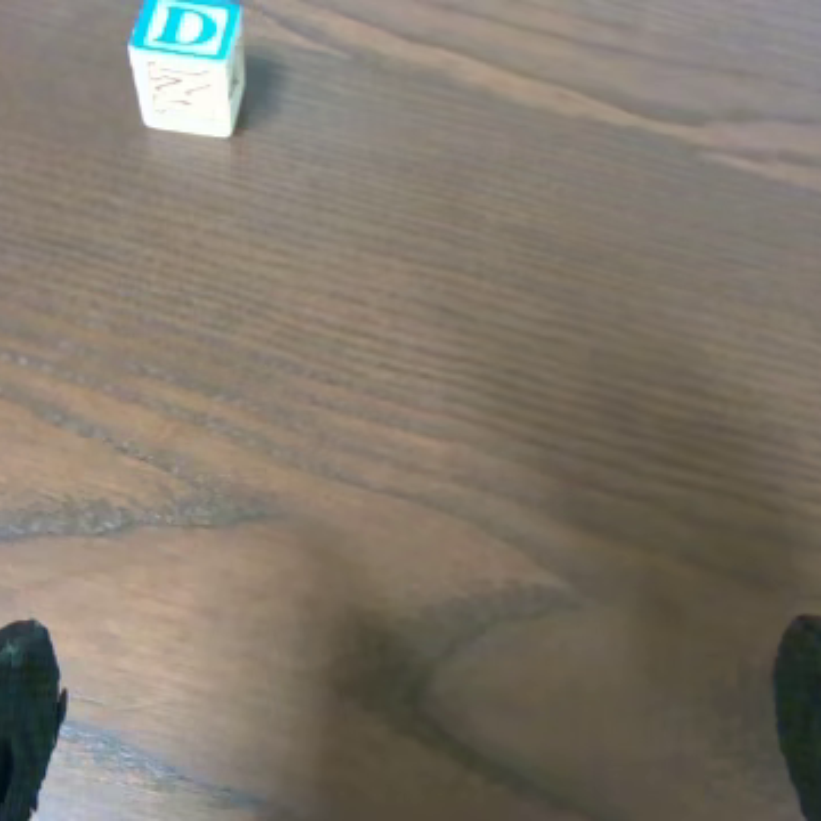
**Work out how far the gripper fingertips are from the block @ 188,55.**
7.9 inches

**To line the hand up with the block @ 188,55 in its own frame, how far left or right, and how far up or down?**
left by 2.6 inches, up by 3.0 inches

